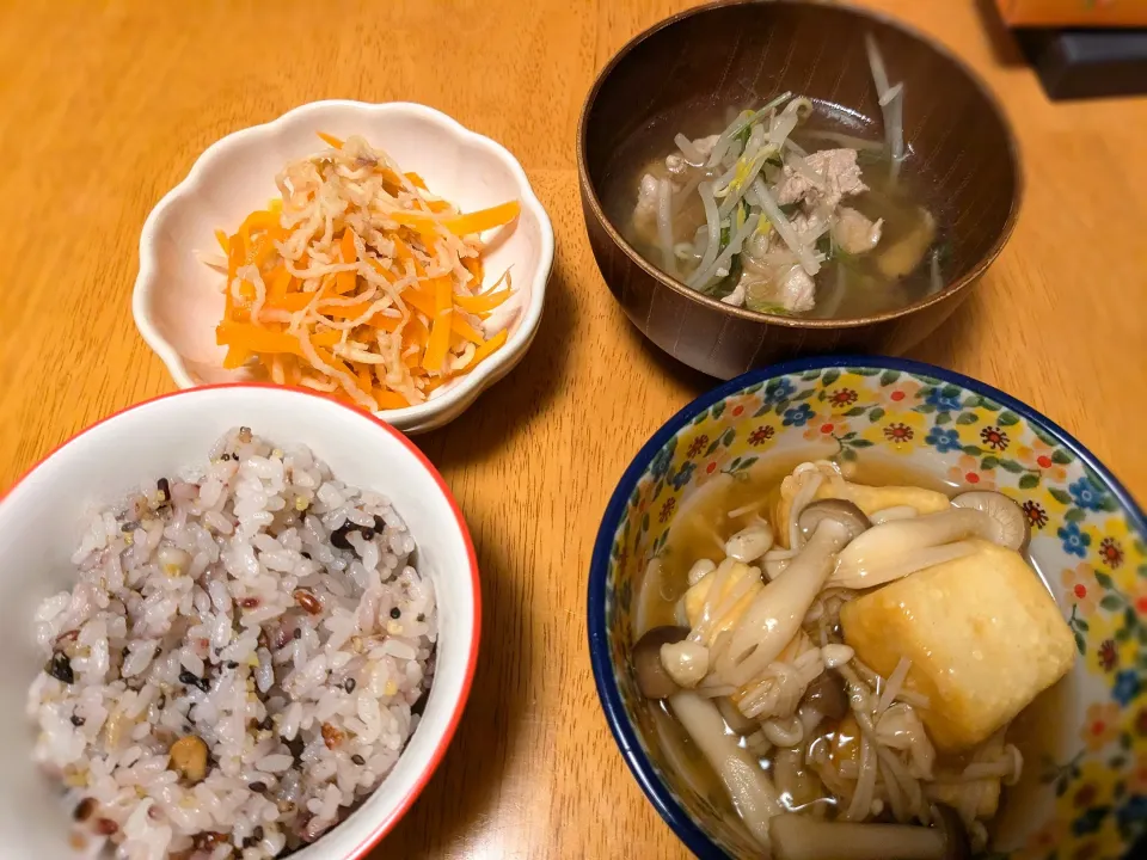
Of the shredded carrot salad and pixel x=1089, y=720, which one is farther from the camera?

The shredded carrot salad.

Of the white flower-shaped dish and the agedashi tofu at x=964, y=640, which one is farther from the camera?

The white flower-shaped dish.

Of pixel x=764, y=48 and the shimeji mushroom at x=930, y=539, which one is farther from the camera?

Pixel x=764, y=48.

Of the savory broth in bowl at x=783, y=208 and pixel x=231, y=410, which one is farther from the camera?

The savory broth in bowl at x=783, y=208.

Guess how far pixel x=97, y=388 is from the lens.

About 32.6 centimetres.

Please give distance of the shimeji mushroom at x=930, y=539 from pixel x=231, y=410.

About 17.0 centimetres.

